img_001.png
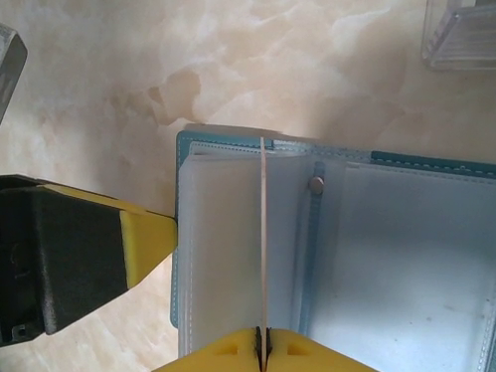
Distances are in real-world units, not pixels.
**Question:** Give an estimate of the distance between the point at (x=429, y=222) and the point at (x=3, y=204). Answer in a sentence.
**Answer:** The direct distance between the point at (x=429, y=222) and the point at (x=3, y=204) works out to 15.4 cm.

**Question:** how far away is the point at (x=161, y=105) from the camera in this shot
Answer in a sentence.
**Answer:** The photo places the point at (x=161, y=105) at a depth of 20.9 cm.

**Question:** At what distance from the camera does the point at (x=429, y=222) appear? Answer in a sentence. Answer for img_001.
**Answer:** Measured from the camera, the point at (x=429, y=222) is 12.0 cm away.

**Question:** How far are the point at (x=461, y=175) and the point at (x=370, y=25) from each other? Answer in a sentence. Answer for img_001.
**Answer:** The straight-line distance between the point at (x=461, y=175) and the point at (x=370, y=25) is 6.0 cm.

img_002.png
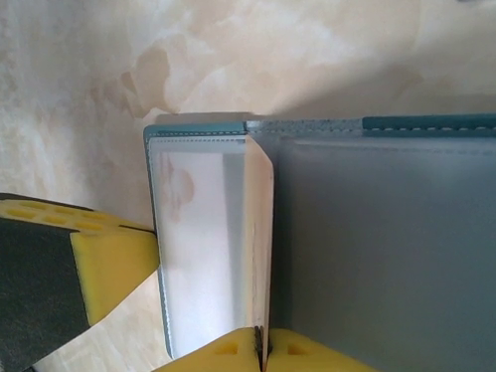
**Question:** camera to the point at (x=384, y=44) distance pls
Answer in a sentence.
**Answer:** The distance between the lens and the point at (x=384, y=44) is 8.9 cm.

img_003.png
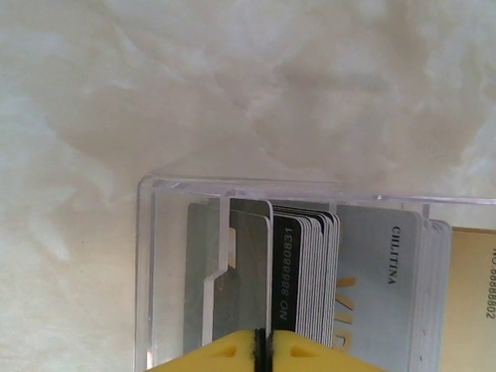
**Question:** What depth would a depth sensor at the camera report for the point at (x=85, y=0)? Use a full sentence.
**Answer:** The distance between the camera and the point at (x=85, y=0) comes out to 13.7 cm.

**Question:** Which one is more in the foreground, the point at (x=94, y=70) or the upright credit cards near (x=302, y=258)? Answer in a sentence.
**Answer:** The point at (x=94, y=70) and the upright credit cards near (x=302, y=258) differ in depth, and the closer of them is the upright credit cards near (x=302, y=258).

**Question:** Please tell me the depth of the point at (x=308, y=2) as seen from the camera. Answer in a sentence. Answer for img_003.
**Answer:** Measured from the camera, the point at (x=308, y=2) is 16.9 cm away.

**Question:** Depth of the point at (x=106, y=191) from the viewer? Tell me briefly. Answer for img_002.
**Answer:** The point at (x=106, y=191) sits 21.2 cm from the camera.

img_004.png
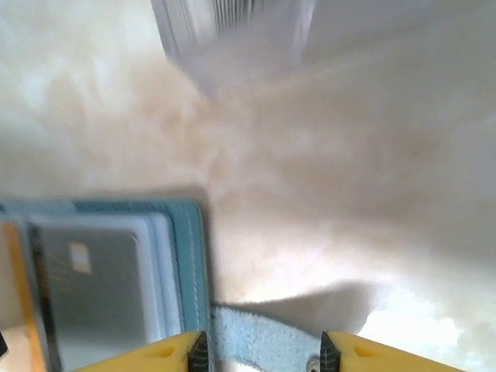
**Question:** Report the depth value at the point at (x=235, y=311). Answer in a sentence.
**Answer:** The distance between the lens and the point at (x=235, y=311) is 14.2 cm.

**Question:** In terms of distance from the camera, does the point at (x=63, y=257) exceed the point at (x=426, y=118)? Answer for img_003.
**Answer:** No

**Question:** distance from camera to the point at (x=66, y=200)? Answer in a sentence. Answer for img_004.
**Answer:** The point at (x=66, y=200) appears at a camera distance of 16.5 cm.

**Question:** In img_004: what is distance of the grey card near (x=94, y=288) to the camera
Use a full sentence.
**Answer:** The distance between the camera and the grey card near (x=94, y=288) comes out to 15.1 cm.

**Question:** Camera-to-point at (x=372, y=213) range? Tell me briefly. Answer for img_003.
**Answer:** The point at (x=372, y=213) sits 13.3 cm from the camera.

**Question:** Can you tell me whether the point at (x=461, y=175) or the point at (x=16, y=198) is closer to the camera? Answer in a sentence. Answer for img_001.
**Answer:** Between the point at (x=461, y=175) and the point at (x=16, y=198), the lens is nearest to the point at (x=461, y=175).

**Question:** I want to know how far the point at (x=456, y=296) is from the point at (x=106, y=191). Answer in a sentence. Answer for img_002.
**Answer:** The direct distance between the point at (x=456, y=296) and the point at (x=106, y=191) works out to 18.0 cm.

